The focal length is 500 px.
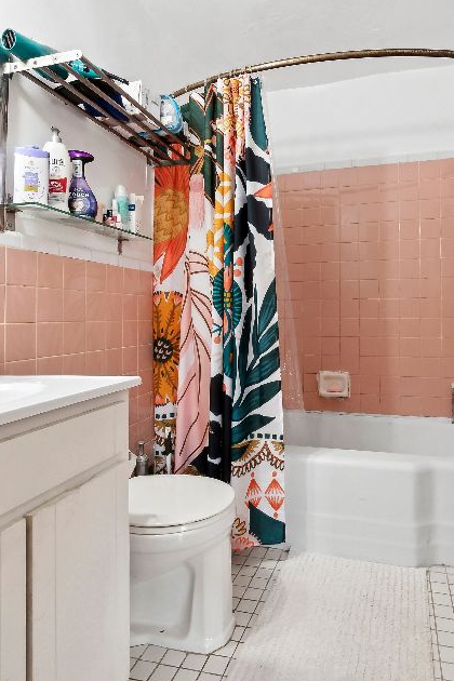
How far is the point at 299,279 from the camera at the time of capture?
285 centimetres

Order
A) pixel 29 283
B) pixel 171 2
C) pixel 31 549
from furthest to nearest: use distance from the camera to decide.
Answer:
1. pixel 171 2
2. pixel 29 283
3. pixel 31 549

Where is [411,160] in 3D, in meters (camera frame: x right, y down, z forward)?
(0.99, -0.97, 2.68)

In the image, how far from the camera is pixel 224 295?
2125 mm

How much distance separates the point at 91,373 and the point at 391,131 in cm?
207

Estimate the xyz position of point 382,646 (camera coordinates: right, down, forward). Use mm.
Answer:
(468, 924, 1554)

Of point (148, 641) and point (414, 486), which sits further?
point (414, 486)

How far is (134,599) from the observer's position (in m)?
1.65

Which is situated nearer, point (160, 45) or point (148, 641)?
point (148, 641)

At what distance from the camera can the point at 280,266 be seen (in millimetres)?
2237

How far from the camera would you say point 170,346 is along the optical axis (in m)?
2.31

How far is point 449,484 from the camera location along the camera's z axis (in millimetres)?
2033

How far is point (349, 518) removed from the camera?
212 cm

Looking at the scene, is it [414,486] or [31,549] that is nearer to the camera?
[31,549]

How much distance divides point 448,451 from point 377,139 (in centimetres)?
171

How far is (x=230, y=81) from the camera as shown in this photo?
6.89ft

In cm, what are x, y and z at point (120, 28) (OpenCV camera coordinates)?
(-44, -128, 201)

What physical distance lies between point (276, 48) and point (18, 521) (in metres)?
2.38

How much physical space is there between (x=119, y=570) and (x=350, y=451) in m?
1.28

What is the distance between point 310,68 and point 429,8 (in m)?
0.64

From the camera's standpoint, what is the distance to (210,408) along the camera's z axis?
2.16m

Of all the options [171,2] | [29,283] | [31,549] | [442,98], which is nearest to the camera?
[31,549]

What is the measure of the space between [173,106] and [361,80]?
1.31 meters
